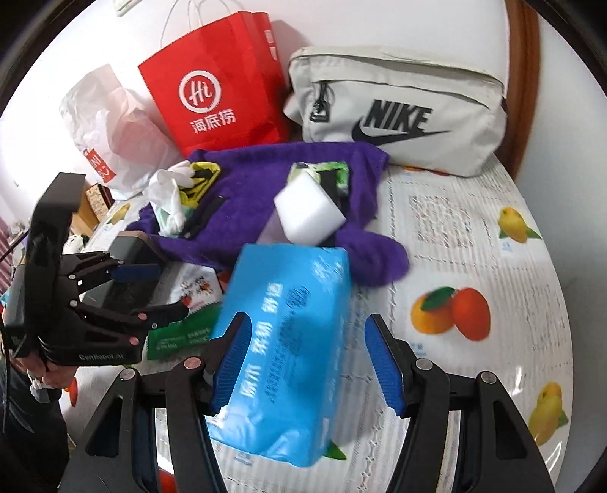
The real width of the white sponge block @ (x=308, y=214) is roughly 0.052 m.
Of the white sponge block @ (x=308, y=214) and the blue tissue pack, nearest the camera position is the blue tissue pack.
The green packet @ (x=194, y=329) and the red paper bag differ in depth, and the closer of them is the green packet.
